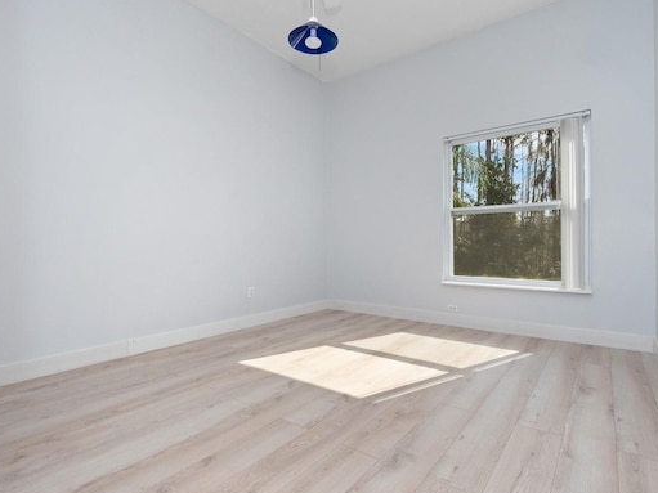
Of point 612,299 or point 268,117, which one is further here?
point 268,117

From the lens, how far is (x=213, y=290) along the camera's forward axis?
11.5ft

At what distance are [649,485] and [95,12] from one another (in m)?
4.16

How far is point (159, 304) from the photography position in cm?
310

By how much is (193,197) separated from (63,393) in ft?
5.76

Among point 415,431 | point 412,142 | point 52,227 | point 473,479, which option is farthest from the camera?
point 412,142

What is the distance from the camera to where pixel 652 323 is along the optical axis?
2.62 meters

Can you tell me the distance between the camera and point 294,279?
14.2ft

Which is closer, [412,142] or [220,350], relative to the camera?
[220,350]

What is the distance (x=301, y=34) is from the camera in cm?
207

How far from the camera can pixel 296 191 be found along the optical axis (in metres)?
4.39

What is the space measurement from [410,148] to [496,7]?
1.51 m

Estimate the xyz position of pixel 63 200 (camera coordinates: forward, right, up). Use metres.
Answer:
(2.60, -1.81, 0.32)

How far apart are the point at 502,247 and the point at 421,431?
240 centimetres

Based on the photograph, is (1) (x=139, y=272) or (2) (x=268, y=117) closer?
(1) (x=139, y=272)

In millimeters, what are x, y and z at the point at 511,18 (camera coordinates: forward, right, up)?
(3314, 1766, 2195)

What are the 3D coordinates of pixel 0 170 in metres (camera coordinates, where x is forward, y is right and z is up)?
(2.34, -2.00, 0.46)

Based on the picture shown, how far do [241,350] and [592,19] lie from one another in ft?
13.3

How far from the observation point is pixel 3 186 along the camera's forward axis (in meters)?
2.35

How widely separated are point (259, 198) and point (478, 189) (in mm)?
2337

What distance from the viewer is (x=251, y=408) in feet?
6.37

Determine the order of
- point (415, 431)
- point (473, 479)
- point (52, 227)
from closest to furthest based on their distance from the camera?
1. point (473, 479)
2. point (415, 431)
3. point (52, 227)

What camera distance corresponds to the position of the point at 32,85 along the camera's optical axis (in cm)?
246
